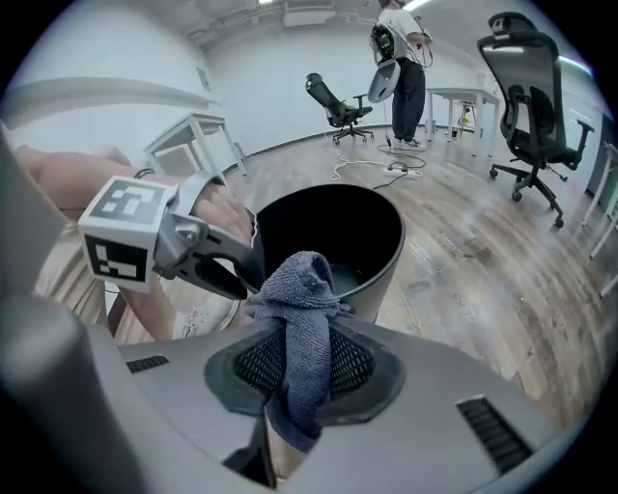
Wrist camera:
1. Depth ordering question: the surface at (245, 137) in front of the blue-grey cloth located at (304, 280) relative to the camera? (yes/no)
No.
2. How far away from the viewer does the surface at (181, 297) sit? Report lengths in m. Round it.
I'd say 0.48 m.
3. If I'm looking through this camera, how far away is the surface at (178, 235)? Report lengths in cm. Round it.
It's roughly 10 cm from the lens.
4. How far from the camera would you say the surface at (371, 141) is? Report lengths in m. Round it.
The camera is 1.73 m from the surface at (371, 141).
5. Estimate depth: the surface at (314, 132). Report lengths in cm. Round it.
296 cm from the camera.
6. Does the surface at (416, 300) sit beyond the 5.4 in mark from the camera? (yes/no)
Yes.
